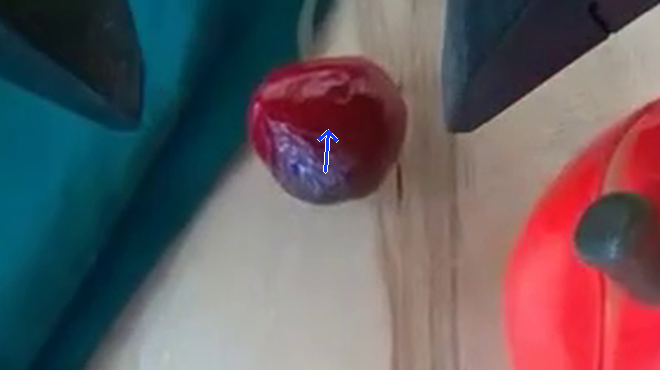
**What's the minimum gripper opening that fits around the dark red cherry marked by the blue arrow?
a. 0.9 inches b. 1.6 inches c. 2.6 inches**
a.

